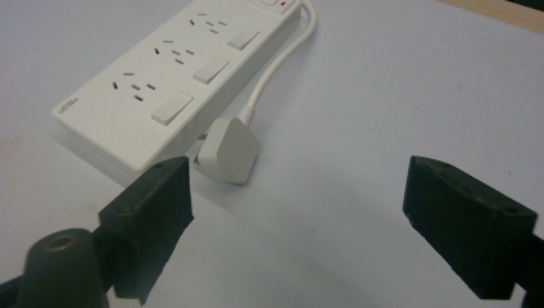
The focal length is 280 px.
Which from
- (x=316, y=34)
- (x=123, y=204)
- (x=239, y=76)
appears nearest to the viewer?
(x=123, y=204)

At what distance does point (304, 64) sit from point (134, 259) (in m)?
0.23

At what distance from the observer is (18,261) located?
168mm

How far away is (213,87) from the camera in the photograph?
0.21 m

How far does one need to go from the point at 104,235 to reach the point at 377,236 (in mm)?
161

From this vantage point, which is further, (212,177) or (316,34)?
(316,34)

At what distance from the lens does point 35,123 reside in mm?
217

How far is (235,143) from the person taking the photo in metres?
0.18

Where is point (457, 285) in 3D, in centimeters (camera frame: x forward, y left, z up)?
(16.6, -11.2, -7.9)

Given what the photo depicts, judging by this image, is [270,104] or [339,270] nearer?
[339,270]

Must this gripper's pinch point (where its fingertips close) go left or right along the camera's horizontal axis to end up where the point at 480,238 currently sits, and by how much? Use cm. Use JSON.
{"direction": "right", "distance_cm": 4.2}

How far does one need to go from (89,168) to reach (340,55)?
0.23m

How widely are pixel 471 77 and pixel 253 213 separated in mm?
235

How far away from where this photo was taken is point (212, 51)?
22.7cm

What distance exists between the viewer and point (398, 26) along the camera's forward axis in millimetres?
288

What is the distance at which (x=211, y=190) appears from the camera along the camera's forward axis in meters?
0.19

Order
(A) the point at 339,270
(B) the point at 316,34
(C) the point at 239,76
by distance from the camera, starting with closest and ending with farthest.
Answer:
(A) the point at 339,270 < (C) the point at 239,76 < (B) the point at 316,34

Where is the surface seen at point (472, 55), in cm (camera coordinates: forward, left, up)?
(26.7, -19.5, 9.6)

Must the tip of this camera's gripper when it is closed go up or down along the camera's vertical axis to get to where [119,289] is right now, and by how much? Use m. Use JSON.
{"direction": "down", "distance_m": 0.025}

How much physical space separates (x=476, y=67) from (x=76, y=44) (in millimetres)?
381

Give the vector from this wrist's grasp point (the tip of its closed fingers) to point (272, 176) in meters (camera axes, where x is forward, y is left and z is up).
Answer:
(0.087, 0.008, -0.007)

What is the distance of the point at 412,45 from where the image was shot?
10.77 inches

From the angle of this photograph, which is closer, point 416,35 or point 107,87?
point 107,87

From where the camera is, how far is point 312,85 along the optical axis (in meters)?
0.24

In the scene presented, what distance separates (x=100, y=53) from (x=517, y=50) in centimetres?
40.2

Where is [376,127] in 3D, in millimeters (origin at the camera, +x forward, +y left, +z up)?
(223, -85, 22)

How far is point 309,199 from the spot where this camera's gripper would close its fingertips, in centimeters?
8.4
